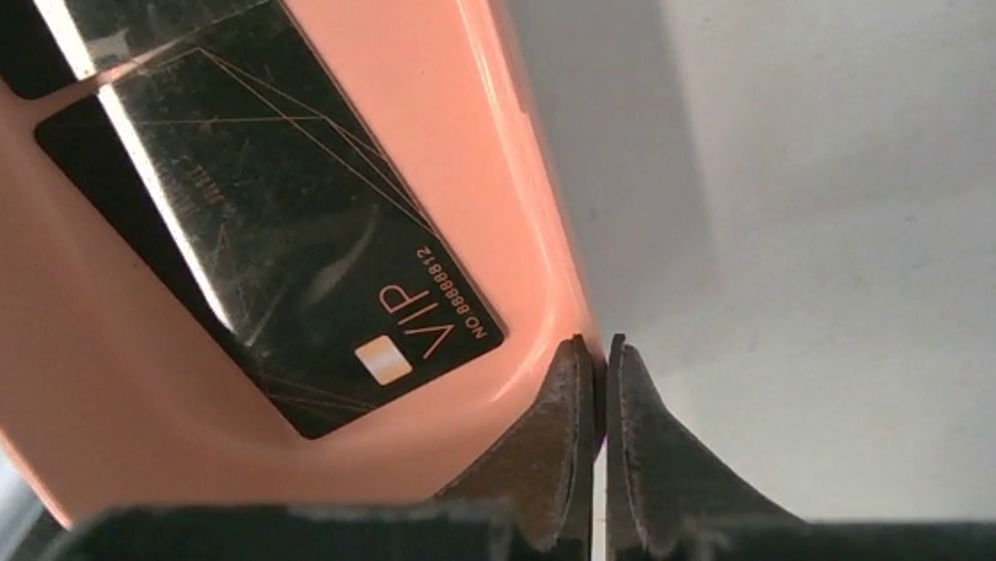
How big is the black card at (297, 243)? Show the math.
Actual size ≈ 8.3 cm
Edge pixels: (168, 50), (399, 395)
Apparent size = √((399 - 168)² + (395 - 50)²) = 415 px
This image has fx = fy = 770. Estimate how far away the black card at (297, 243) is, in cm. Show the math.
Distance from the camera = focal length × actual size / apparent size = 770 × 8.3 / 415 = 15.4 cm
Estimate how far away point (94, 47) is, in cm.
13.3
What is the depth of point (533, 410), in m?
0.10
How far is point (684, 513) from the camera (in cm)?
7.2
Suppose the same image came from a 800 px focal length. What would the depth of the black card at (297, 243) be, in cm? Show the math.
Distance from the camera = focal length × actual size / apparent size = 800 × 8.3 / 415 = 16.0 cm
